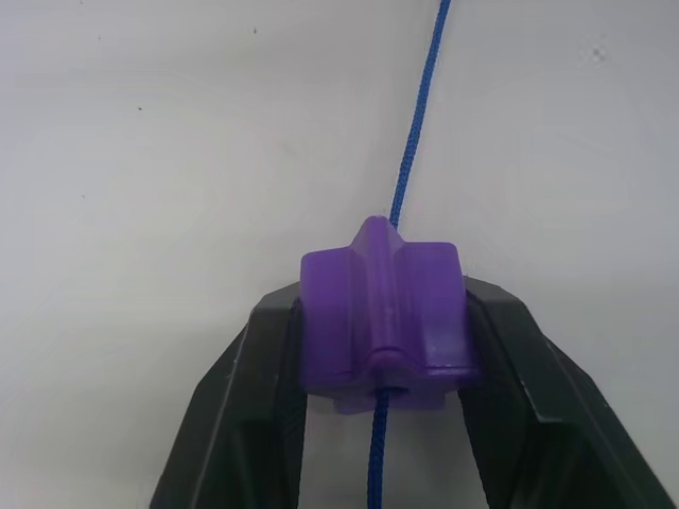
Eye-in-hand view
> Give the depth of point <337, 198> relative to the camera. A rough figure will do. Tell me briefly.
5 inches.
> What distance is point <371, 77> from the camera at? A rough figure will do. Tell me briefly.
About 5 inches from the camera.
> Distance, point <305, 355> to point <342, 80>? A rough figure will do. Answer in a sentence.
It comes to 4 inches.
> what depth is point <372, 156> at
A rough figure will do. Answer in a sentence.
Point <372, 156> sits about 5 inches away.
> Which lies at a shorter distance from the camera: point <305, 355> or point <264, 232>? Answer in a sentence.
The nearer one is point <305, 355>.
